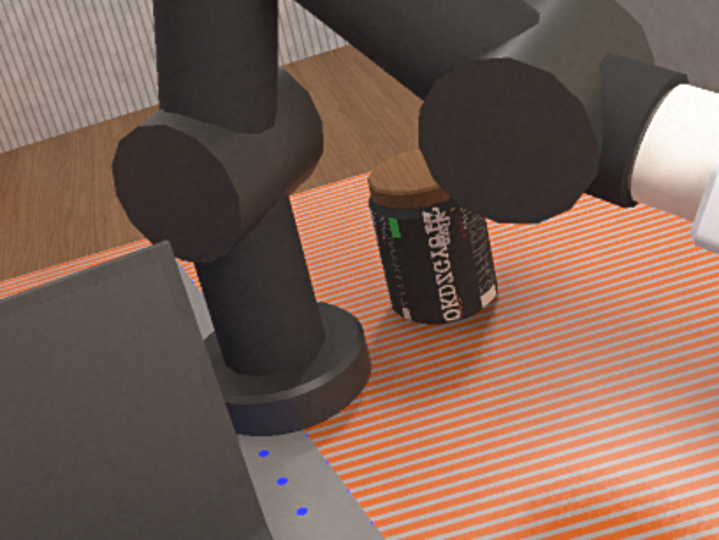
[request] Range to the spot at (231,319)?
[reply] 75.5 cm
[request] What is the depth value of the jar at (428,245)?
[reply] 81.6 cm
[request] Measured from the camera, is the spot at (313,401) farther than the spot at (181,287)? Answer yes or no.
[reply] yes
